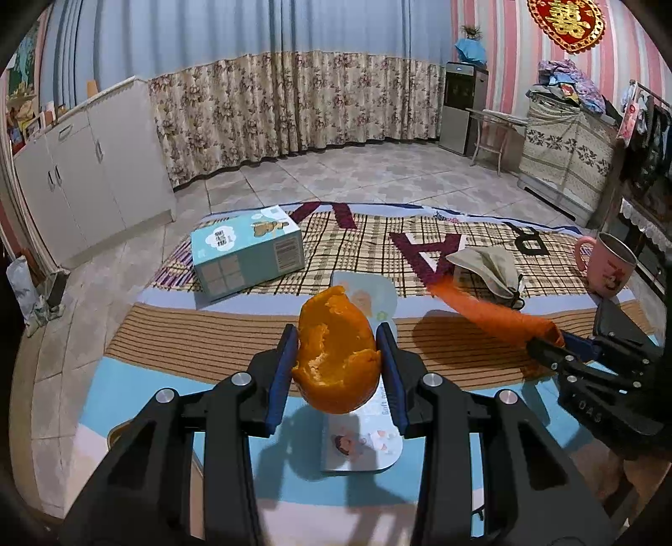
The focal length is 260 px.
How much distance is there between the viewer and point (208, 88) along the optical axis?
1.434m

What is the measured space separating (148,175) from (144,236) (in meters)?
0.365

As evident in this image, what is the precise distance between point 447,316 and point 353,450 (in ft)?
0.470

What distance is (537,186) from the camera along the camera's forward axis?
5.170ft

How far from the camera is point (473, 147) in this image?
7.200 feet

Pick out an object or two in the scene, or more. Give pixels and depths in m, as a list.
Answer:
- light-blue tissue box (248,251): 0.229 m
- cloud-shaped paper card (360,437): 0.139 m
- orange peel (336,357): 0.098 m
- bag (491,313): 0.167 m

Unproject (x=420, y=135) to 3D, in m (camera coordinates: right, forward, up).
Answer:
(0.945, 2.524, 1.461)

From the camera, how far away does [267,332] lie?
0.685 feet

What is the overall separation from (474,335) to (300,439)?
0.537ft

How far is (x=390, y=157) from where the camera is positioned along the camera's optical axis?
2.118 metres

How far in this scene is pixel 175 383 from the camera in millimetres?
165

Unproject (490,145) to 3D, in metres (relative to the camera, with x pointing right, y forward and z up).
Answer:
(1.561, 2.068, 1.224)

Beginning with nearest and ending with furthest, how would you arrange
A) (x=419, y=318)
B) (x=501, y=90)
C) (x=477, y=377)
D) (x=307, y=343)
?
(x=307, y=343)
(x=477, y=377)
(x=419, y=318)
(x=501, y=90)

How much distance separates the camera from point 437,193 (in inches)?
60.96

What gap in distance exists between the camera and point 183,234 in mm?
1239

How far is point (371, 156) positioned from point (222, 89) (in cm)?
137.7

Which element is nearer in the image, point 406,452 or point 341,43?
point 406,452

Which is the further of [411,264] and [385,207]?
[385,207]
